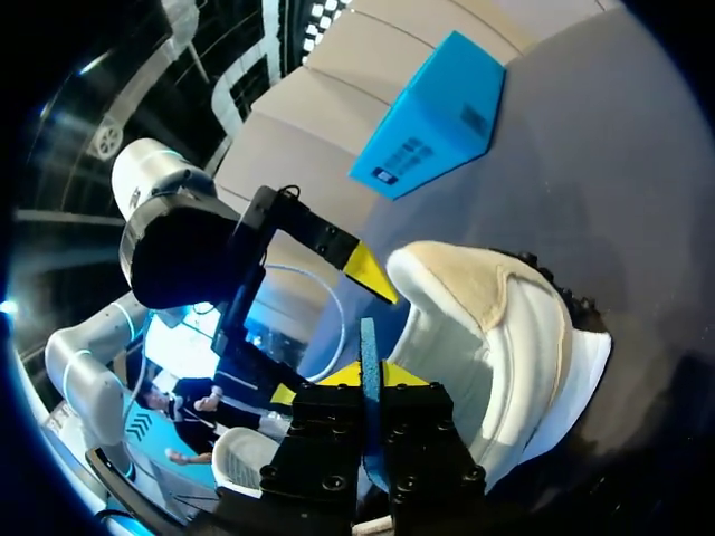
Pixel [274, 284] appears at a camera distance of 1763 mm.
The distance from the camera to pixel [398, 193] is 557 mm.
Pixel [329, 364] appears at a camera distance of 509 mm.
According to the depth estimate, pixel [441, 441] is 60 mm from the camera.
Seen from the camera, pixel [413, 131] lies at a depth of 310 mm.
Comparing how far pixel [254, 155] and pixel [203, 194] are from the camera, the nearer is pixel [203, 194].
